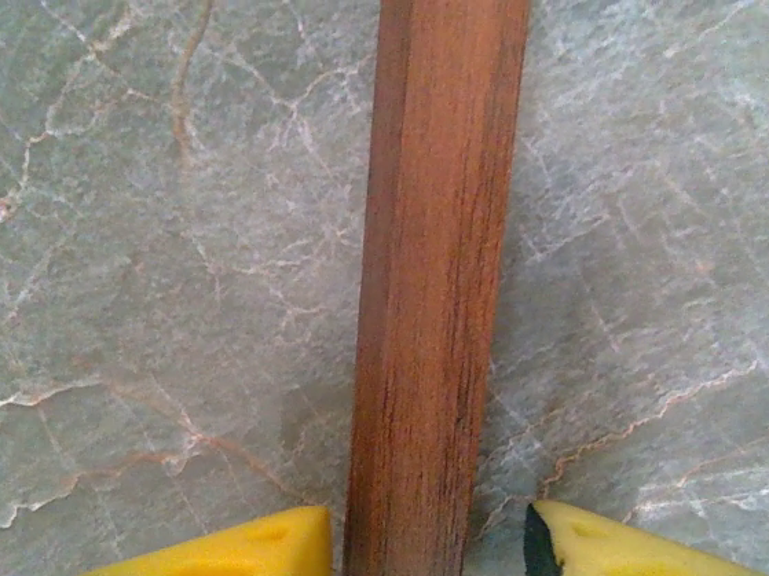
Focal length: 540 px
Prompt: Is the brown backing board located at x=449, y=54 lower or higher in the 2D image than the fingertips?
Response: higher

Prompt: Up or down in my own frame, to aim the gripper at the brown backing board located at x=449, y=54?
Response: up

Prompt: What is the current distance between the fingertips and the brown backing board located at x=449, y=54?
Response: 75 mm

